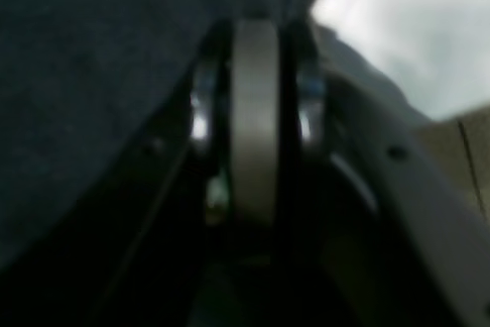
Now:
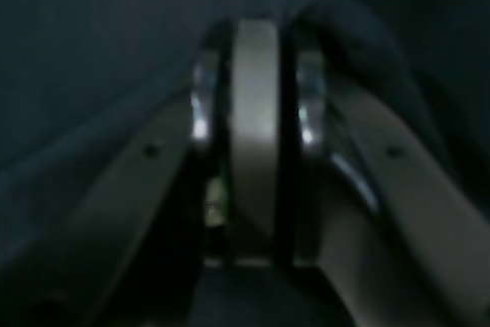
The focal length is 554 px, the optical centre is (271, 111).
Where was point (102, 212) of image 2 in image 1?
on the gripper
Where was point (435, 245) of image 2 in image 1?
on the gripper
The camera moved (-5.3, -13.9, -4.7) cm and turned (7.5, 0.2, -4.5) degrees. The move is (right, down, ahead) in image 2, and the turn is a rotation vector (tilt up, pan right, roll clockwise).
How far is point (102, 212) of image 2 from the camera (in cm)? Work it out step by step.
Same point in image 1: it moves with the camera, so can't triangulate
Depth ≈ 7.3 cm
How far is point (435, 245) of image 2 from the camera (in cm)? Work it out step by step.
Same point in image 1: it moves with the camera, so can't triangulate
Depth ≈ 6.6 cm
